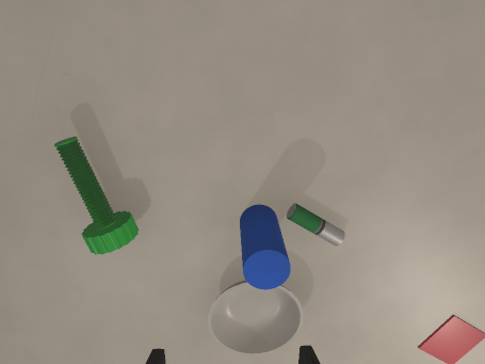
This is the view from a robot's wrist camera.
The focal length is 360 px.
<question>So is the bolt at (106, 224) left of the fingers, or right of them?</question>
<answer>left</answer>
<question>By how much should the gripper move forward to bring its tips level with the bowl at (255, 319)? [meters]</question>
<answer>0.169 m</answer>
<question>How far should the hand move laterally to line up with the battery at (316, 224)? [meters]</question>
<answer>right 0.067 m</answer>
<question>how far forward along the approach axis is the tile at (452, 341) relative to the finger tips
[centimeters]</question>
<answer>17.3 cm</answer>
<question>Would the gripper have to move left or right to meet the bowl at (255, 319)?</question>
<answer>right</answer>
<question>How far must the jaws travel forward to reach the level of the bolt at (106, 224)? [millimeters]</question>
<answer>143 mm</answer>
